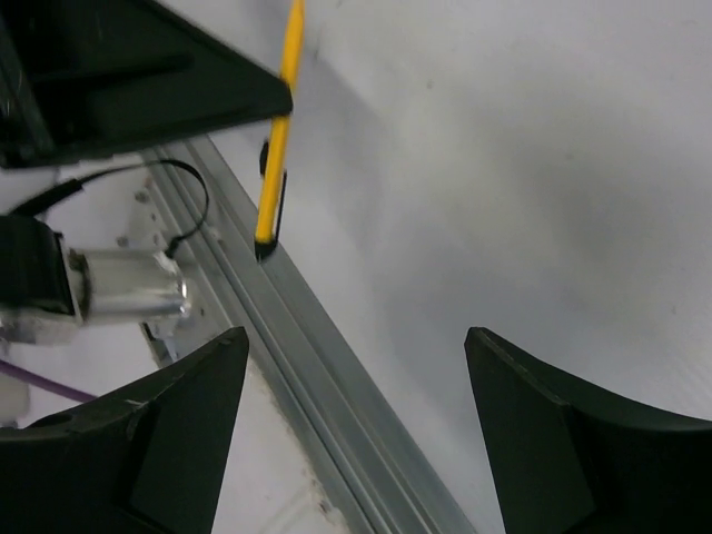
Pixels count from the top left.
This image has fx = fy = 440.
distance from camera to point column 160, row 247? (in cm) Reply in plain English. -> Roughly 40.2 cm.
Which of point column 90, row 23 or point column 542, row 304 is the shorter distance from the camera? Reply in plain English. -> Should be point column 90, row 23.
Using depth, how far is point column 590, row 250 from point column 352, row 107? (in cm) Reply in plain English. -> Close to 16.1 cm.
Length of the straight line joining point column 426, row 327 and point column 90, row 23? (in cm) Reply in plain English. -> About 19.4 cm.
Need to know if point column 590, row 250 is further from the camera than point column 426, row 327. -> nope
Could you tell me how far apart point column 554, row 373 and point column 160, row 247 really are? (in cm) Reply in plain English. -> Best guess: 38.2 cm.
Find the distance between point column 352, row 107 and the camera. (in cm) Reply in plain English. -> Depth: 26.9 cm.
